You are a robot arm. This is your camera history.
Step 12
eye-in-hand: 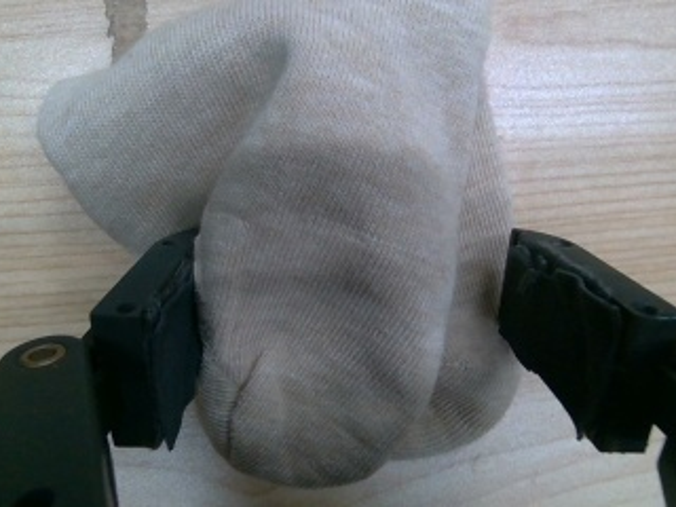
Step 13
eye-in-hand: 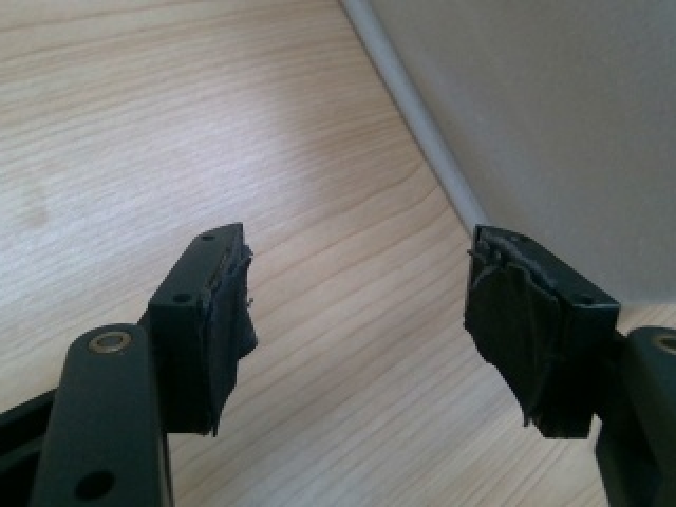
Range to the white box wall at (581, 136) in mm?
approx. 125 mm
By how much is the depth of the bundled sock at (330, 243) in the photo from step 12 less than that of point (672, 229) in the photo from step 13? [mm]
44 mm
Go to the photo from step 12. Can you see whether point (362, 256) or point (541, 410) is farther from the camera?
point (541, 410)
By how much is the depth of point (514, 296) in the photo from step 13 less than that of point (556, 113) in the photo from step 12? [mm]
26 mm
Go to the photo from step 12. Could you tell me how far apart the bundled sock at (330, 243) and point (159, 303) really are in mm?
approx. 28 mm
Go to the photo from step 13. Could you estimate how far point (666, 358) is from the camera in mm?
approx. 68 mm
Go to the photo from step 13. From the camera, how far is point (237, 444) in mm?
approx. 133 mm
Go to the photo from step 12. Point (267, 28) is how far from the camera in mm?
approx. 73 mm
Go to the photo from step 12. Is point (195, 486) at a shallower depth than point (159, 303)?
nope
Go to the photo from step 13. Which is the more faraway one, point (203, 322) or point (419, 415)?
point (419, 415)
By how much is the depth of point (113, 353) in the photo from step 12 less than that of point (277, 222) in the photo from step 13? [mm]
86 mm
